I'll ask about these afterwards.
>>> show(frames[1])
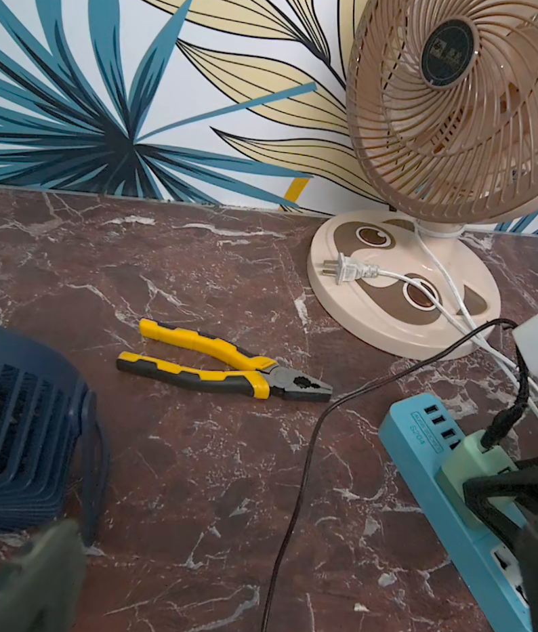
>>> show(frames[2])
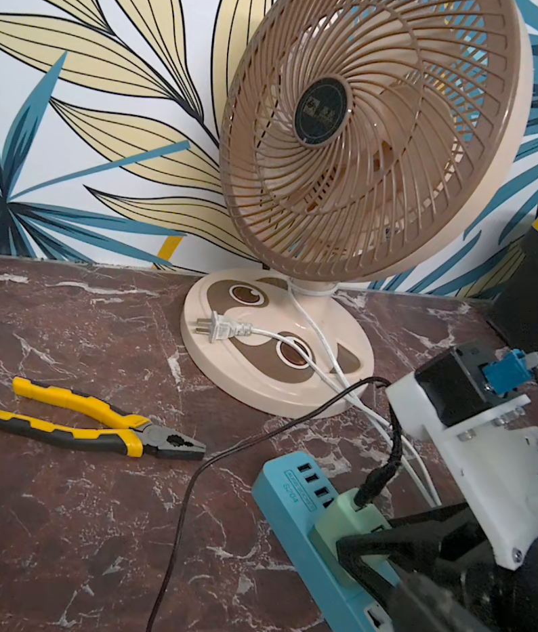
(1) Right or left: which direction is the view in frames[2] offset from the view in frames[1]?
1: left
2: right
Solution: 2
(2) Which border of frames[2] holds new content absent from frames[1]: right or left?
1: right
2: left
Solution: 1
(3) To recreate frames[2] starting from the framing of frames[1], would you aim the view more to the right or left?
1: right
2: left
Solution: 1
